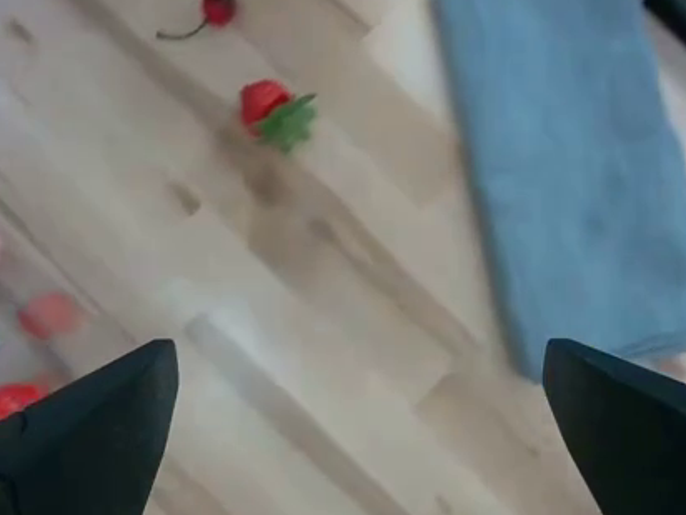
- Quick one: depth of the folded grey cloth at 570,155?
- about 32.2 cm
- What is the distance between the camera and point 583,327?
- about 31.2 cm
- What's the z-distance of point 433,50 from the camera?
- about 33.1 cm
